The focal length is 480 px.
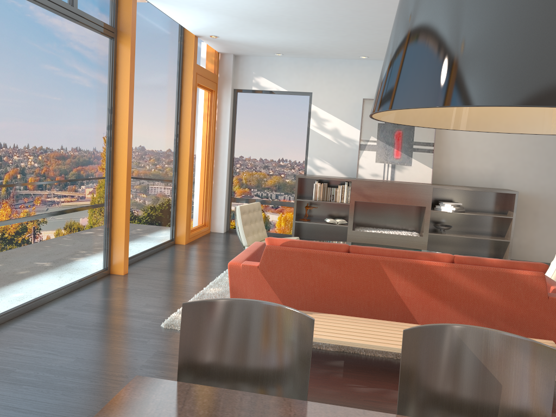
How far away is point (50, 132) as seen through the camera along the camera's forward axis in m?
4.33

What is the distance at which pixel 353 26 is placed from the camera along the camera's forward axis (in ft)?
19.9

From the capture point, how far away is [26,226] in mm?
4125

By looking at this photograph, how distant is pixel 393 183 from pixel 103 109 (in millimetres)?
4438

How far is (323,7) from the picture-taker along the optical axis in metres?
5.37

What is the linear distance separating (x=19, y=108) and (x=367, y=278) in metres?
3.10

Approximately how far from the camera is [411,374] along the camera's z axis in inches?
63.8

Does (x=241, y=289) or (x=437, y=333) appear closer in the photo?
(x=437, y=333)

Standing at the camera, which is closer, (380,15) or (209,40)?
(380,15)

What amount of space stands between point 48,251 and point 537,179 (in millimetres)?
7214

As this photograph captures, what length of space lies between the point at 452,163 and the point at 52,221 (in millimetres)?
6179

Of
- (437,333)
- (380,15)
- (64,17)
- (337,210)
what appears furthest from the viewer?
(337,210)

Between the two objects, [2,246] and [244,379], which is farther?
[2,246]

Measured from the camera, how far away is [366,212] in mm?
7675

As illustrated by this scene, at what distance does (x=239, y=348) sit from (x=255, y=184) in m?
6.98

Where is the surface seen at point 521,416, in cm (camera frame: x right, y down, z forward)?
(80, 70, 158)

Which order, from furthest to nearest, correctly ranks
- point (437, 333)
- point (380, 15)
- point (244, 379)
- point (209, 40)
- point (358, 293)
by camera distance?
point (209, 40) → point (380, 15) → point (358, 293) → point (244, 379) → point (437, 333)

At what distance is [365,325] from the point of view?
3365 mm

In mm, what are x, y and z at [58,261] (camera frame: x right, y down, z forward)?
(-2101, 553, 4616)

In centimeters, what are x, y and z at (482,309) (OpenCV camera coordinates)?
(149, 76, 351)

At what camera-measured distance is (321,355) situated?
3.67 m

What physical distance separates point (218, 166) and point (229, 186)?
0.43 metres

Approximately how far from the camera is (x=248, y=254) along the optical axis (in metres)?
4.09
